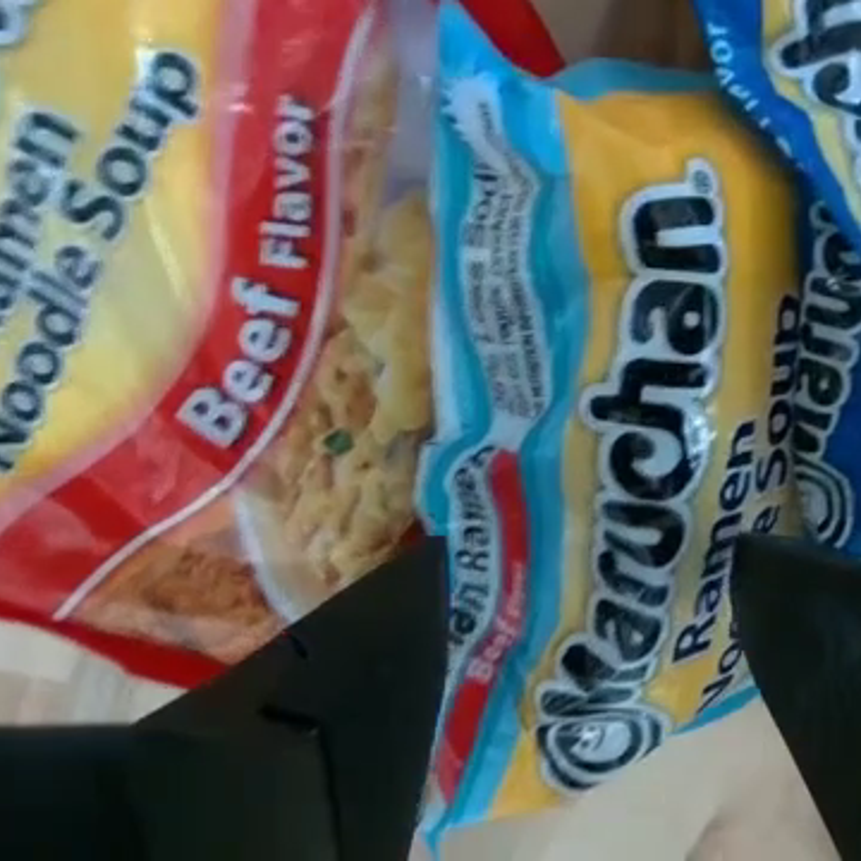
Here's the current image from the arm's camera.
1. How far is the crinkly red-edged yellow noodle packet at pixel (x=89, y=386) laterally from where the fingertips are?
7.7 centimetres to the left
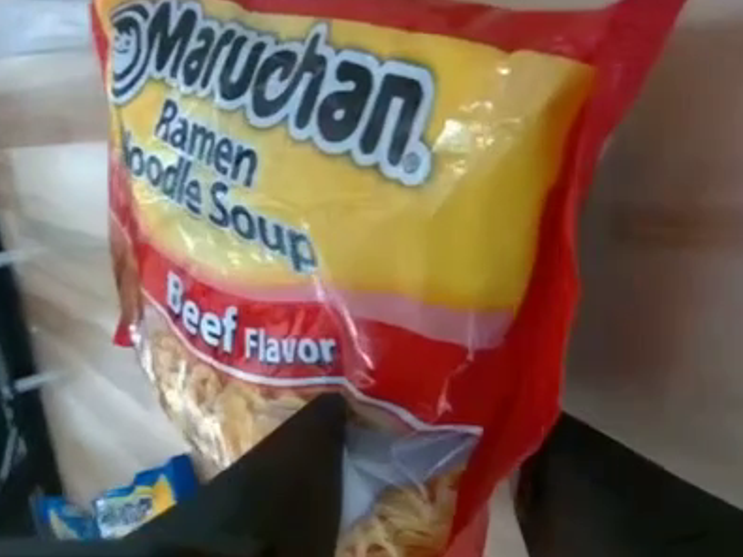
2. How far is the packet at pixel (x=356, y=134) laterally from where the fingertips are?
1.2 centimetres to the left
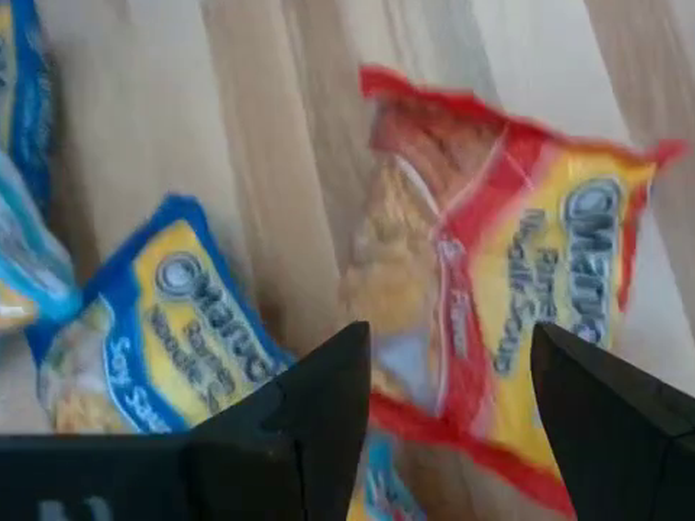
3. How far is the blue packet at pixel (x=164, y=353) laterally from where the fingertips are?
11.1 centimetres to the left
